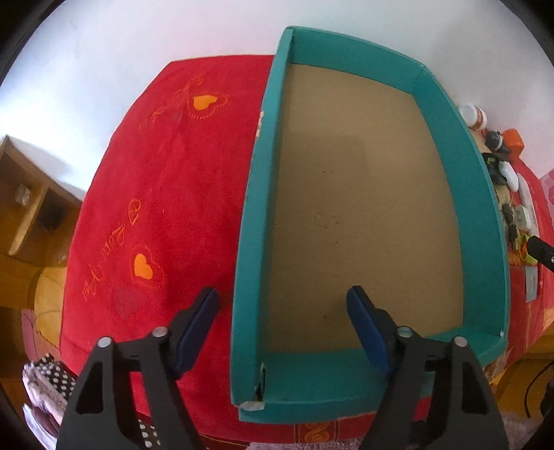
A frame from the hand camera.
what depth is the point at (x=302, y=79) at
193 millimetres from the camera.

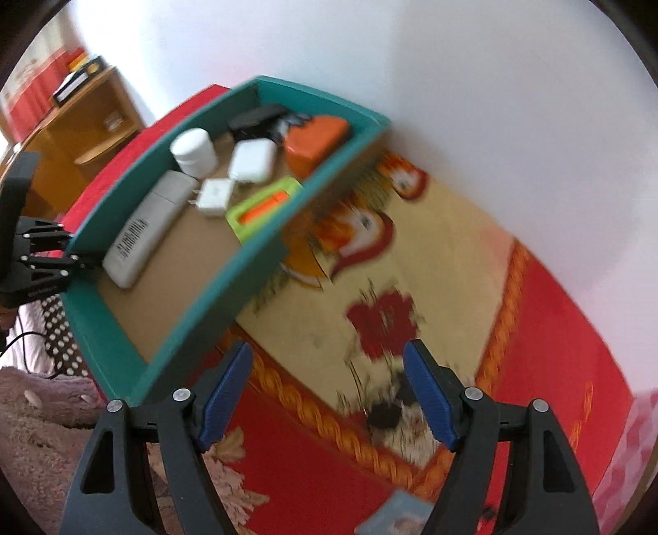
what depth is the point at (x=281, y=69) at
234 millimetres from the camera.

